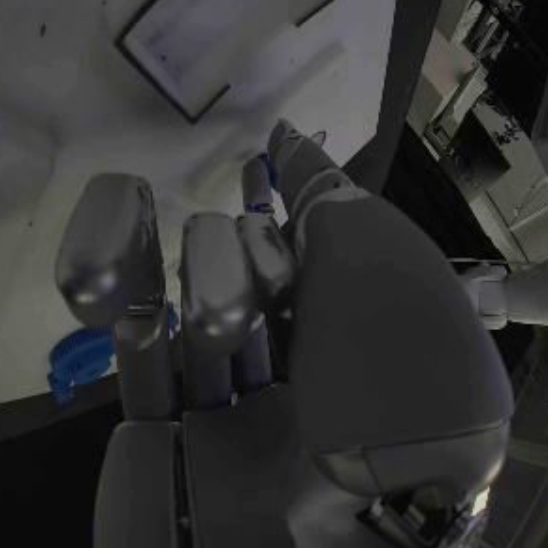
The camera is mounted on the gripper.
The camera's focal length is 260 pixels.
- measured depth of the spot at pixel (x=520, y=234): 100.1 inches
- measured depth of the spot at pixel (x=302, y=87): 4.7 inches
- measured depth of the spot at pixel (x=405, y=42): 5.9 inches
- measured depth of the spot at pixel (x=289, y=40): 3.9 inches
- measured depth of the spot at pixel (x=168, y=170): 4.6 inches
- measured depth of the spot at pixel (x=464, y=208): 40.8 inches
